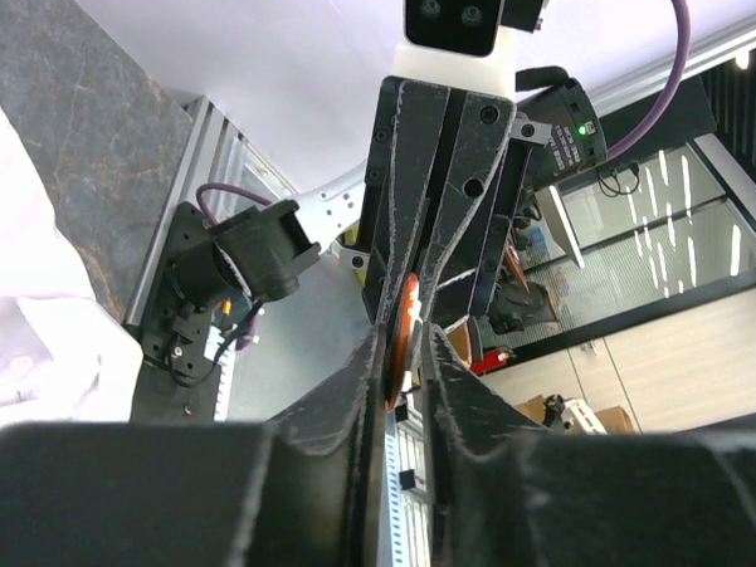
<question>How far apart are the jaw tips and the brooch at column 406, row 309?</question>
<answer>about 0.006 m</answer>
